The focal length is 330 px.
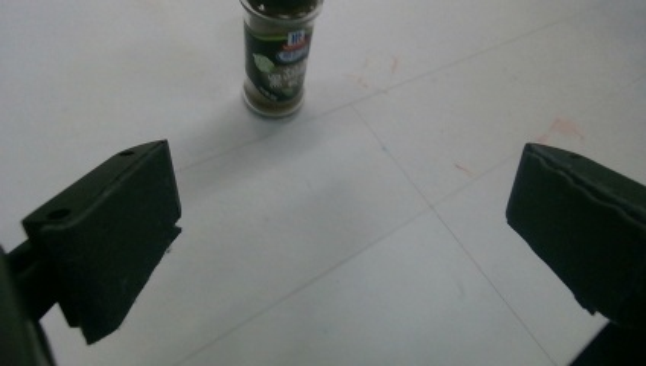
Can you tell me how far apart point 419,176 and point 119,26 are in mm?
238

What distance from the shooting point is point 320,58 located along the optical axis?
0.837 feet

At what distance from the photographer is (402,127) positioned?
236 millimetres

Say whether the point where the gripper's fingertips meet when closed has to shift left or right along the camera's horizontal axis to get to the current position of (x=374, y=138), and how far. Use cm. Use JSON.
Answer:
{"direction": "right", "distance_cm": 3.0}

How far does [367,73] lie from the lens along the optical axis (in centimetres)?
25.6

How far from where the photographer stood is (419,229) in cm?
20.0

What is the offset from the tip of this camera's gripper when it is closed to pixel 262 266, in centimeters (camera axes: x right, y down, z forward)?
(-3.6, 4.8, 6.6)

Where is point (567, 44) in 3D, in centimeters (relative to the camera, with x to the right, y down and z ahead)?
(24.0, -13.6, 32.2)

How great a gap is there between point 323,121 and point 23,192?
0.172 metres

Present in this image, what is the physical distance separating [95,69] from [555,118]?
0.345 m

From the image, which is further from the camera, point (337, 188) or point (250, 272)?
point (337, 188)

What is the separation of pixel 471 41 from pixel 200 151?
0.255 meters

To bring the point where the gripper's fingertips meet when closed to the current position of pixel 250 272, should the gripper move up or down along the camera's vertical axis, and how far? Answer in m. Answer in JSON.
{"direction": "down", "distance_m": 0.051}

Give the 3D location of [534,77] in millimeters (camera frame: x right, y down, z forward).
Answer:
(186, -94, 290)

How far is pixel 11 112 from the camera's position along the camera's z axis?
0.626 feet

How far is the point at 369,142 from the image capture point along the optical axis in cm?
22.5

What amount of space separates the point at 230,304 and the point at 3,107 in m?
0.177

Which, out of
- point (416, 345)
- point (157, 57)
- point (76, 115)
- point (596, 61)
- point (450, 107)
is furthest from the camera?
point (596, 61)

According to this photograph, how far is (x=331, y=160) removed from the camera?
213 millimetres

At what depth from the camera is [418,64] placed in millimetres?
271

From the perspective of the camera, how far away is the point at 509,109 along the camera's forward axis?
26.4 cm

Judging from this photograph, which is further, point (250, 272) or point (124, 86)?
point (124, 86)

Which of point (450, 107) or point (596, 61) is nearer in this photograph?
point (450, 107)

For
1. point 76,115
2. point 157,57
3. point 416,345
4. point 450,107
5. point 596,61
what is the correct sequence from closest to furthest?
point 416,345, point 76,115, point 157,57, point 450,107, point 596,61

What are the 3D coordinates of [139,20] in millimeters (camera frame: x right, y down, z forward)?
(-136, -120, 243)

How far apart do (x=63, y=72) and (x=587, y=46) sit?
0.450 metres

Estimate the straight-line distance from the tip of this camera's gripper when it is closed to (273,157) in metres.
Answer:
0.105
